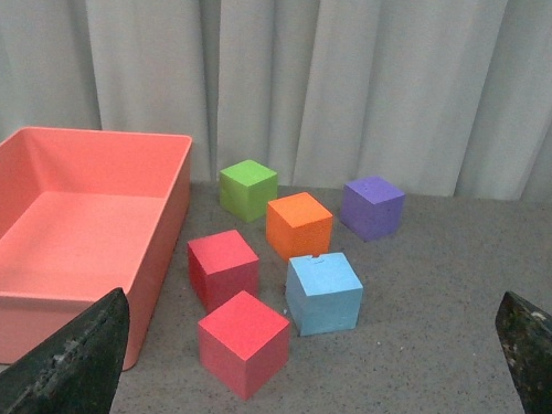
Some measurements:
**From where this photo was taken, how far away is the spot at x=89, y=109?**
roughly 69.8 cm

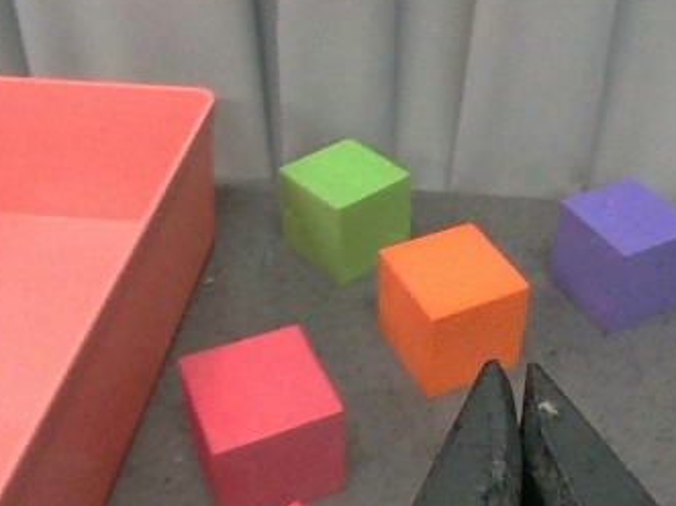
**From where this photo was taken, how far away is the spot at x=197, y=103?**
roughly 52.4 cm

